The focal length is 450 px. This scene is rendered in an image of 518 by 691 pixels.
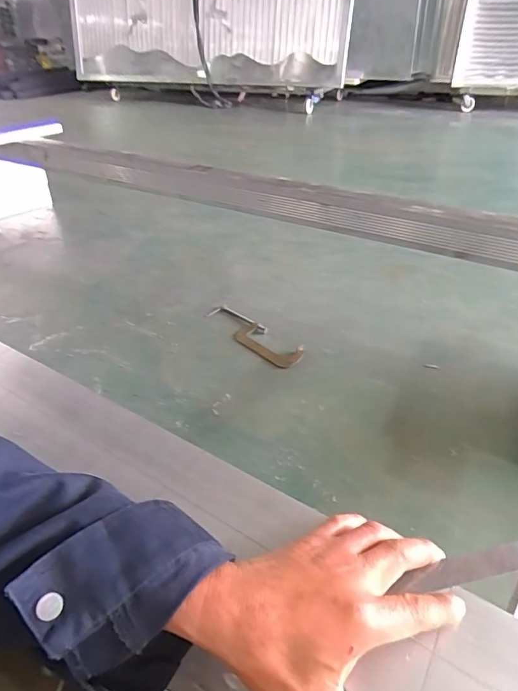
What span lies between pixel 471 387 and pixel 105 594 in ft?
3.979

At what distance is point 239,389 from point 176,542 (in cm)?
97.7

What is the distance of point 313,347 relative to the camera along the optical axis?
138.2 cm

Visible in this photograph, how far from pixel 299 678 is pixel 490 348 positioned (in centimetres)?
136.2

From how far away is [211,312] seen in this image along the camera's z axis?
5.185ft

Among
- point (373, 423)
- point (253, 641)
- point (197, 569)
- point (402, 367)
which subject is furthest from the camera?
point (402, 367)

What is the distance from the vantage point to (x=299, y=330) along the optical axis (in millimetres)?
1515

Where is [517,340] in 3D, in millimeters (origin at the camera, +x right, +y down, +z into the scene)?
(815, -17, 1426)

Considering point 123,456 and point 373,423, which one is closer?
point 123,456

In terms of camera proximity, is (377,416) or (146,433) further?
(377,416)

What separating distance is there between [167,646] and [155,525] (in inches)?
4.02

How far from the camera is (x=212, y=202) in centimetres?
149.7

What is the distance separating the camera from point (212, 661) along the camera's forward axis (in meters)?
0.364

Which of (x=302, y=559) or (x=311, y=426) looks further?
(x=311, y=426)

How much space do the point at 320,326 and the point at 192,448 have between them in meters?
1.127

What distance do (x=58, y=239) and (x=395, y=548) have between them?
2.271 m

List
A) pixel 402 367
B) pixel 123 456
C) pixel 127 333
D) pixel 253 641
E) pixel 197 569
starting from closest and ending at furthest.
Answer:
pixel 253 641 → pixel 197 569 → pixel 123 456 → pixel 402 367 → pixel 127 333

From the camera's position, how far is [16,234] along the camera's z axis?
2212mm

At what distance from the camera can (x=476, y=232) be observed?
1111 mm

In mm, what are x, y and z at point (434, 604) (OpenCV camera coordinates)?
(114, 168, 298)

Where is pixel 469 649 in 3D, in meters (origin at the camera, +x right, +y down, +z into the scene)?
(0.137, 0.197, 0.298)

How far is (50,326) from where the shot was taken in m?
1.583

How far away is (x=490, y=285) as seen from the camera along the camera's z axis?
1595mm
